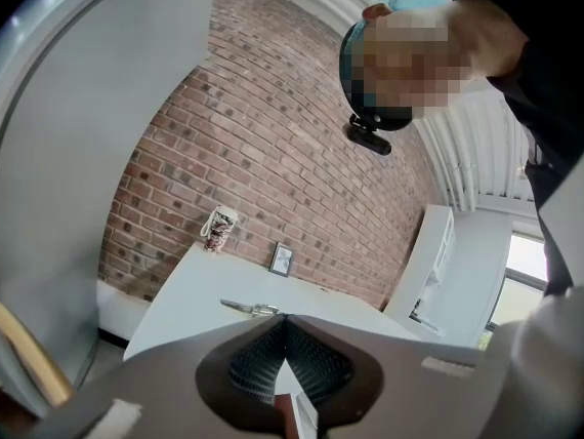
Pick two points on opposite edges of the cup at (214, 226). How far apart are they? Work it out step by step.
True span ≈ 9.1 cm
Edges: (206, 222), (228, 234)
Apparent span = √((228 − 206)² + (234 − 222)²) = 25 px
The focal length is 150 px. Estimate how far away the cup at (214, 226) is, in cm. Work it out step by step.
Distance from the camera = focal length × true span / apparent span = 150 × 9.1 / 25 = 54.6 cm
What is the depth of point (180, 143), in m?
0.49
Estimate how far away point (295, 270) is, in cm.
84.0
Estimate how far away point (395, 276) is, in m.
1.33
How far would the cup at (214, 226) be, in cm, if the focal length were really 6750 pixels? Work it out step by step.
Distance from the camera = focal length × true span / apparent span = 6750 × 9.1 / 25 = 2457.0 cm
